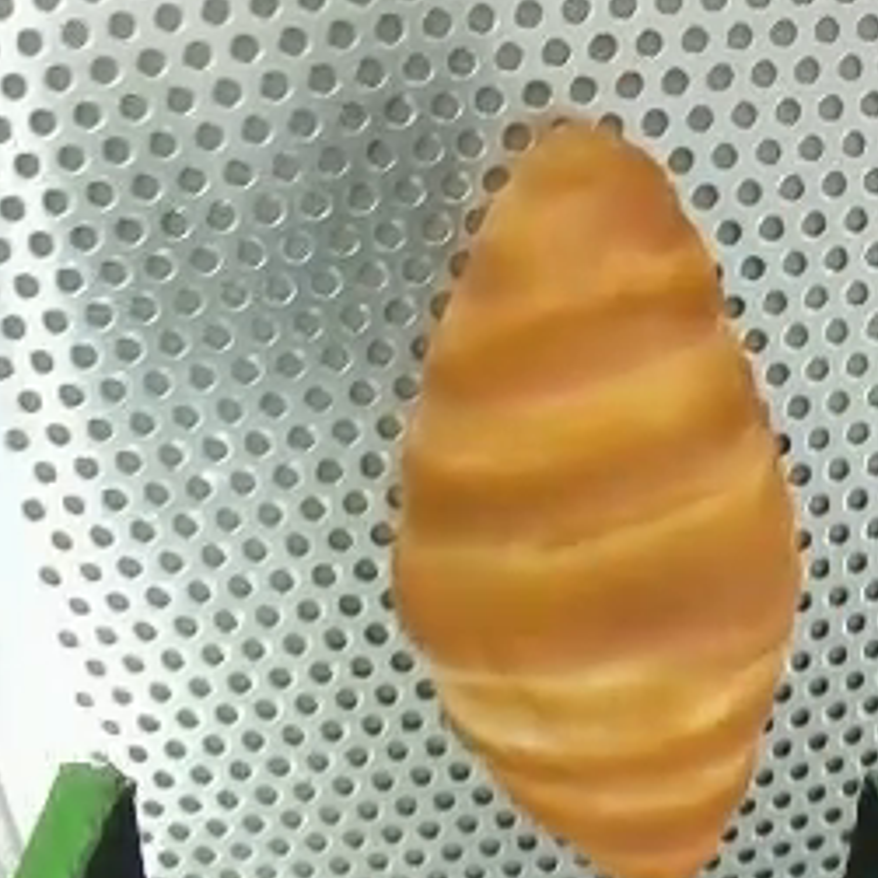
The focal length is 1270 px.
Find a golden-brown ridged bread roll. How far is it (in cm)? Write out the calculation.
Pixel: (599, 578)
Edges: (405, 450), (794, 554)
Apparent span = √((794 - 405)² + (554 - 450)²) = 403 px
True span ≈ 6.6 cm
Distance = focal length × true span / apparent span = 1270 × 6.6 / 403 = 20.8 cm
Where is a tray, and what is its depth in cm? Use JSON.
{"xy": [162, 36], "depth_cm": 20.1}
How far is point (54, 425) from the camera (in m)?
0.223
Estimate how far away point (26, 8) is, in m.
0.197
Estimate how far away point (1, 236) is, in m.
0.210
